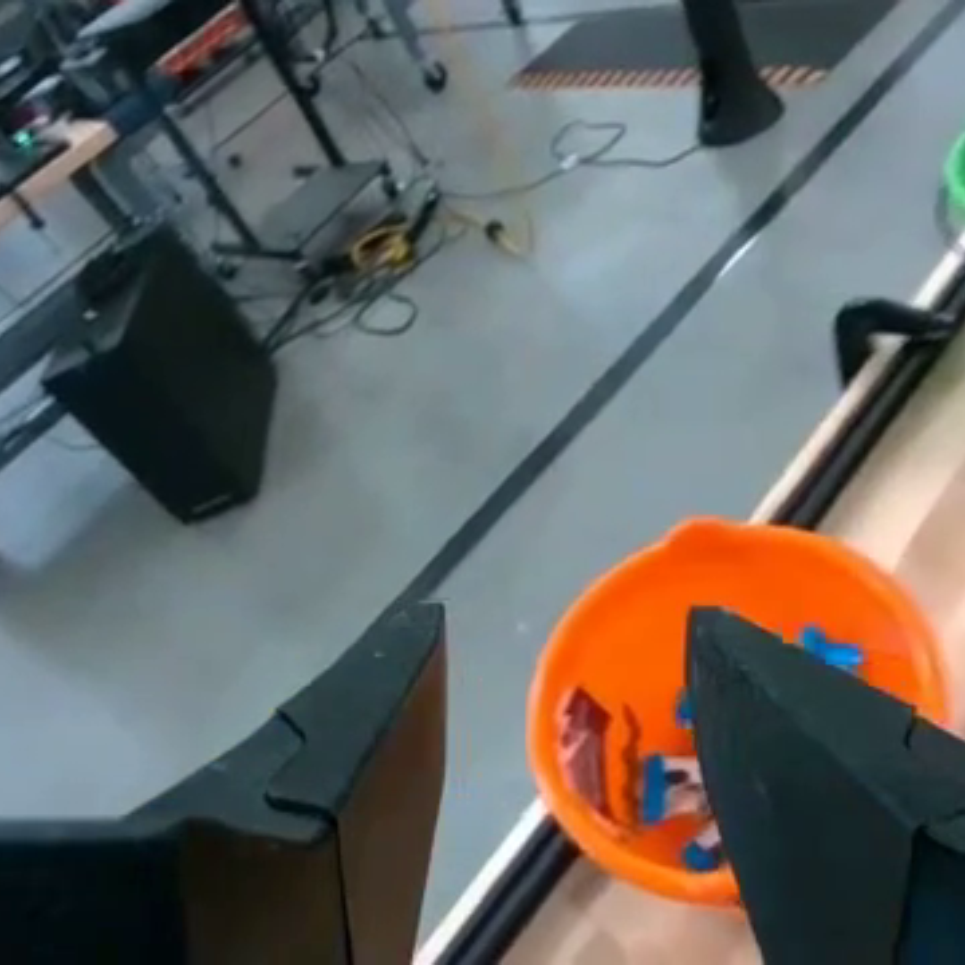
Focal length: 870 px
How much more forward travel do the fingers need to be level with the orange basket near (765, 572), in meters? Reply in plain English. The remaining forward travel before the fingers are even with the orange basket near (765, 572) is 0.275 meters.
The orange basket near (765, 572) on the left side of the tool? No
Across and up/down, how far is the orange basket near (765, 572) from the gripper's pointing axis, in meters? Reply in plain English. To line the gripper up with the orange basket near (765, 572) in its own frame, it should move 0.118 meters to the right and 0.120 meters down.
